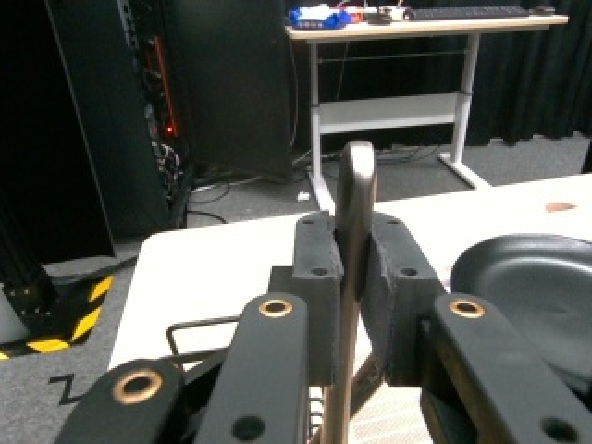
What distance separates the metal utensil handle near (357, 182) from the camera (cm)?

9.3cm

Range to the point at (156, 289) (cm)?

43.7cm

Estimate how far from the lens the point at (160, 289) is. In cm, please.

43.7cm

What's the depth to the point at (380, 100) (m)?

1.854m

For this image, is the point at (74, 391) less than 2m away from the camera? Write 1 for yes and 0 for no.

1

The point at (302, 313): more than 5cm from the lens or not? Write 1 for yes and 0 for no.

1

